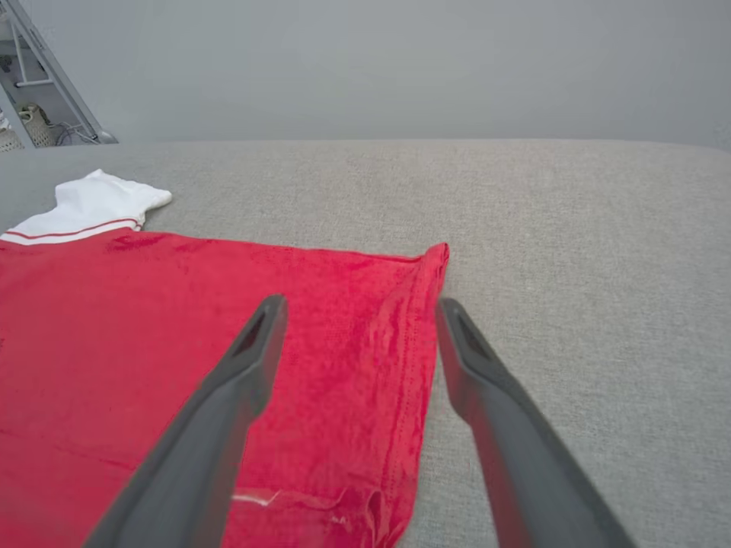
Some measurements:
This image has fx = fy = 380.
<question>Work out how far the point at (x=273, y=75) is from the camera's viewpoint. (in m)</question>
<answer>Roughly 0.603 metres from the viewpoint.</answer>
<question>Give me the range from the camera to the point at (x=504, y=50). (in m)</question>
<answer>Roughly 0.492 metres from the viewpoint.</answer>
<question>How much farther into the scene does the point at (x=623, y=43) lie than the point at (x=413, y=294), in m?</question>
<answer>I'd say 0.215 metres.</answer>
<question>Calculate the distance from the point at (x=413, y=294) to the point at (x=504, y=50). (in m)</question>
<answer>Around 0.427 metres.</answer>
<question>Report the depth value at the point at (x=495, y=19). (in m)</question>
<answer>0.468 metres or so.</answer>
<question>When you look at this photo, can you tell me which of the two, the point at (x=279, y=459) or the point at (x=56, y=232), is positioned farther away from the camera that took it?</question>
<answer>The point at (x=56, y=232) is more distant.</answer>
